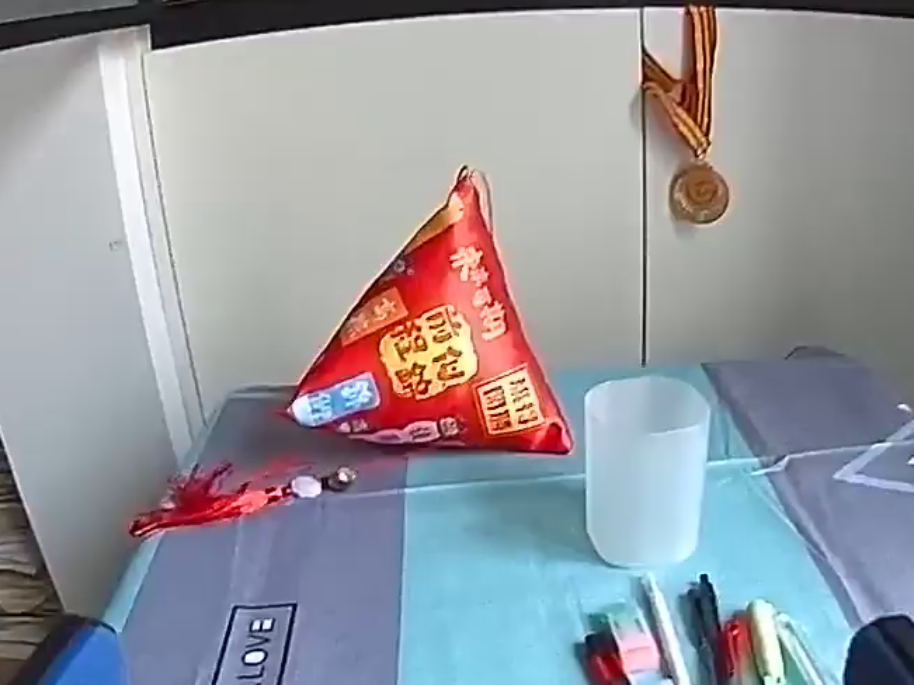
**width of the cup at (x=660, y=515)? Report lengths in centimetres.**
approx. 7.0 centimetres

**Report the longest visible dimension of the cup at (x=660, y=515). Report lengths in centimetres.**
approx. 11.6 centimetres

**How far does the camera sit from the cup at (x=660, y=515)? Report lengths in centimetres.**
approx. 49.5 centimetres

